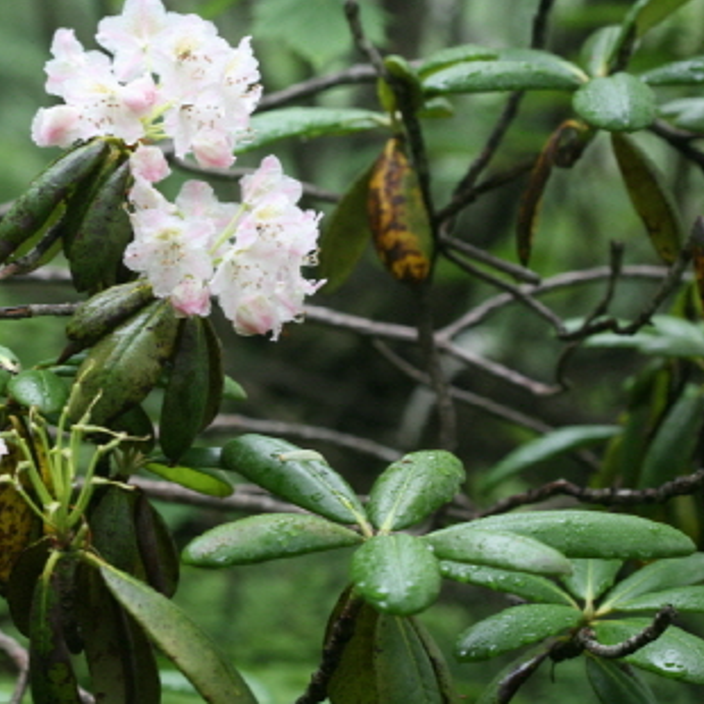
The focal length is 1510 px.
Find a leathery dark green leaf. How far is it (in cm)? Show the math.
Position in the image: (591, 534)
Opposite edges: (443, 530), (693, 546)
Size in pixels = √((693 − 443)² + (546 − 530)²) = 251 px
Actual size ≈ 12.0 cm
Depth = focal length × actual size ÷ size in pixels = 1510 × 12.0 ÷ 251 = 72.2 cm
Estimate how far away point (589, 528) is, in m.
0.728
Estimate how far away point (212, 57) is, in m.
0.773
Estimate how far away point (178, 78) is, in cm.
77.3
